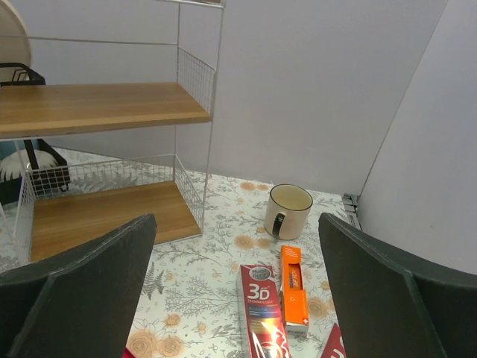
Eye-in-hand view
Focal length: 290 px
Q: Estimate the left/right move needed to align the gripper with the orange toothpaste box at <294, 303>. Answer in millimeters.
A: right 87 millimeters
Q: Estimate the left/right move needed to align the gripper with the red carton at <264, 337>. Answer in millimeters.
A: right 36 millimeters
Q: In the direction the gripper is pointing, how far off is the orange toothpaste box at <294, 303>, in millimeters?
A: 65 millimeters
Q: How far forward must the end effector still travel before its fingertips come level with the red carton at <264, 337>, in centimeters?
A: 1.1 centimeters
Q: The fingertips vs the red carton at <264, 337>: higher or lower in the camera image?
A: higher
